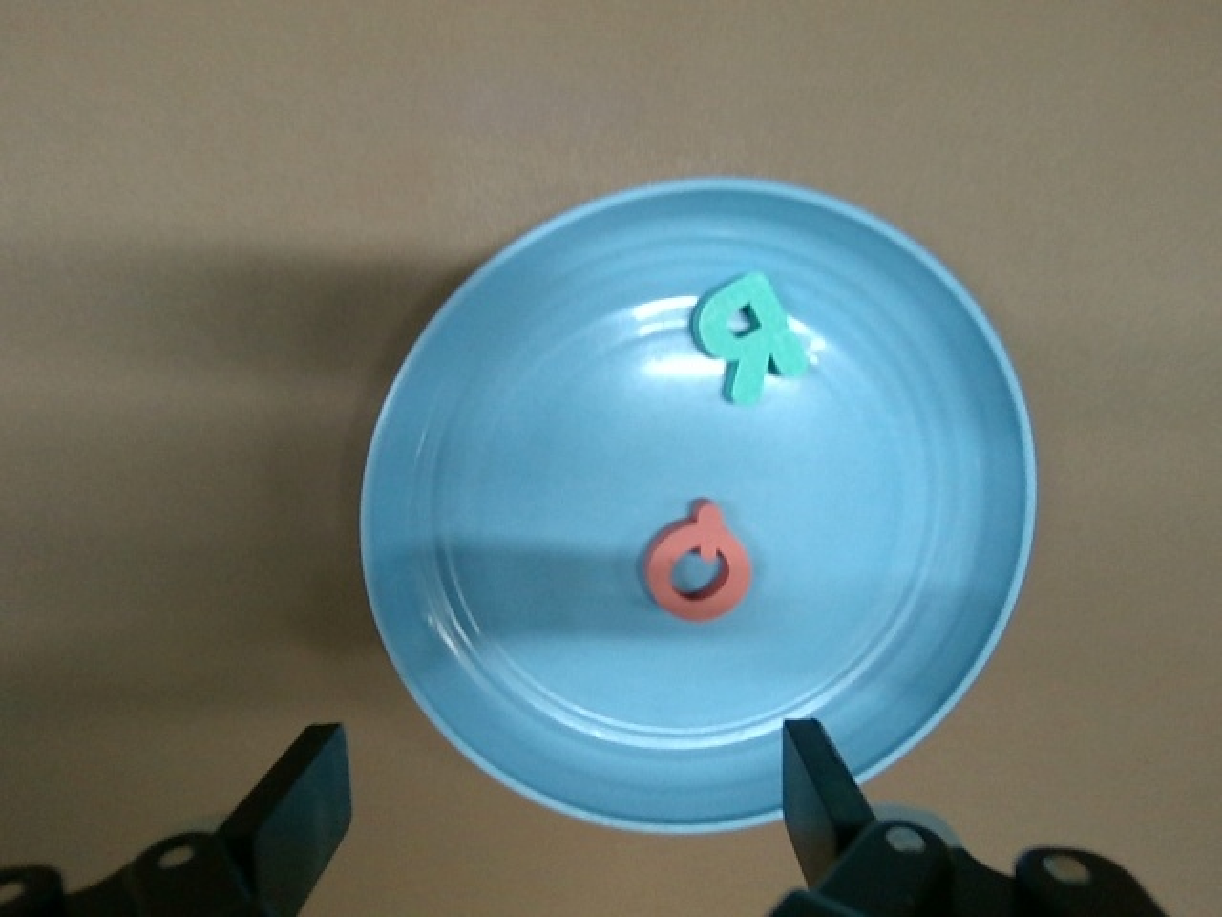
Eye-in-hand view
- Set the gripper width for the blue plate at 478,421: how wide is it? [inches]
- 7.6 inches
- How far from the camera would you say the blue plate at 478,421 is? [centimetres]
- 21.6 centimetres
